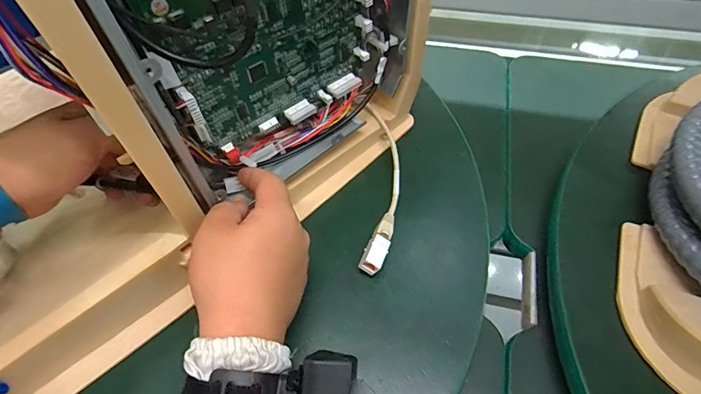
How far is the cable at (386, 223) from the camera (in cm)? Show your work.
Edges: (378, 113), (371, 275)
Actual span ≈ 15.7 cm
Span in pixels = √((378 − 371)² + (275 − 113)²) = 162 px
Focal length ≈ 400 px
Depth = focal length × actual span / span in pixels = 400 × 15.7 / 162 = 38.8 cm
